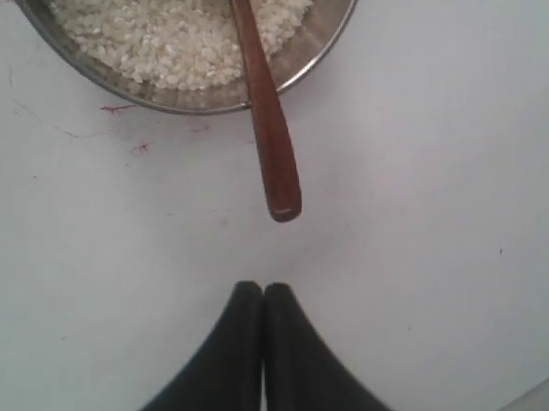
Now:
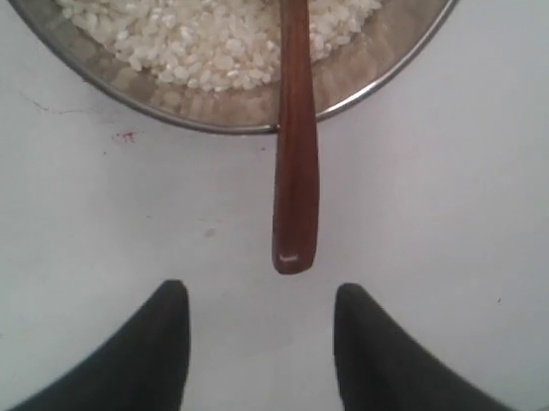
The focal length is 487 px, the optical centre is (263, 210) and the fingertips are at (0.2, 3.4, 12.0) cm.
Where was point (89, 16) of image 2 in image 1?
[99, 48]
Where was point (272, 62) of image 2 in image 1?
[238, 60]
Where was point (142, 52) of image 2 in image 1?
[141, 69]
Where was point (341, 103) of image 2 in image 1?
[297, 75]
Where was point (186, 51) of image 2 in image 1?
[173, 63]
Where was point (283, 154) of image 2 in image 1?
[257, 120]
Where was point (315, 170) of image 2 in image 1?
[284, 127]
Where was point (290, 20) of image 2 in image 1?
[241, 20]
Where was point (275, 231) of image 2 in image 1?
[266, 186]
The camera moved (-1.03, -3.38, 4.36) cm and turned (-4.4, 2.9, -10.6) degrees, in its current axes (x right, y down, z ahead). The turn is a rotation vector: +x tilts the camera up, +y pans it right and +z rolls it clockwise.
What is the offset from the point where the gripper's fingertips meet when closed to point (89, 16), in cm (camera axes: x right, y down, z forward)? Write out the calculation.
Match in image 1: (99, 48)
Lens distortion: small
With the camera's turn undone = (99, 48) rotated by (4.4, -2.9, 10.6) degrees = (104, -29)
Disparity in y = -29 - 16 = -45 px
Pixels from centre = -29 - 210 = -239 px
Depth = (focal length * move down - pixels from centre * move ahead) / disparity = (487 * (-3.38) - (-239) * 4.36) / (-45) = (-1646.06 - (-1042.04)) / (-45) = -604.02 / (-45) = 13.4 cm
Right of the camera = (x - centre x) * depth / focal length = (89 - 263) * 13.4 / 487 = -4.8 cm
Down from the camera = (y - centre y) * depth / focal length = (16 - 210) * 13.4 / 487 = -5.3 cm
From the fingertips = (right, down, depth) - fingertips = (-4.8, -5.3, 13.4) - (0.2, 3.4, 12.0) = (-5.0, -8.7, 1.4) cm
If I closed now, would that point be between the fingertips? no
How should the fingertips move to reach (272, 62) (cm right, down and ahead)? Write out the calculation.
Match in image 1: (238, 60)
Lens distortion: small
With the camera's turn undone = (238, 60) rotated by (4.4, -2.9, 10.6) degrees = (245, 13)
Disparity in y = 13 - 62 = -49 px
Pixels from centre = 13 - 210 = -197 px
Depth = (focal length * move down - pixels from centre * move ahead) / disparity = (487 * (-3.38) - (-197) * 4.36) / (-49) = (-1646.06 - (-858.92)) / (-49) = -787.14 / (-49) = 16.1 cm
Right of the camera = (x - centre x) * depth / focal length = (272 - 263) * 16.1 / 487 = 0.3 cm
Down from the camera = (y - centre y) * depth / focal length = (62 - 210) * 16.1 / 487 = -4.9 cm
From the fingertips = (right, down, depth) - fingertips = (0.3, -4.9, 16.1) - (0.2, 3.4, 12.0) = (0.1, -8.3, 4.1) cm
If I closed now, would that point be between the fingertips? no
